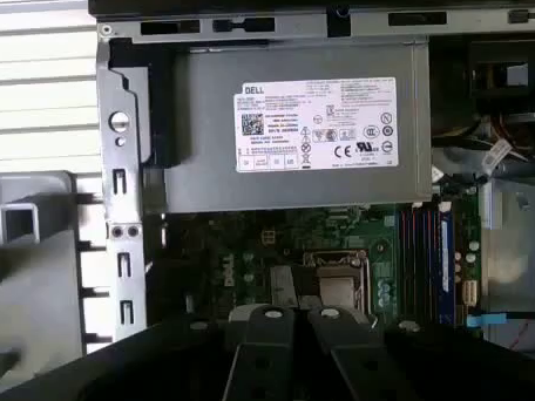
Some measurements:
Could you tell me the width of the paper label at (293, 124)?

4.3 centimeters

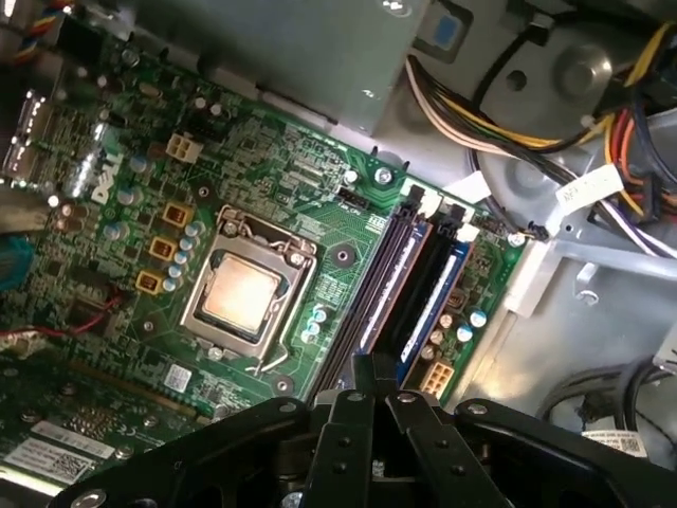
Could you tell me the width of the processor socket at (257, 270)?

5.1 centimeters

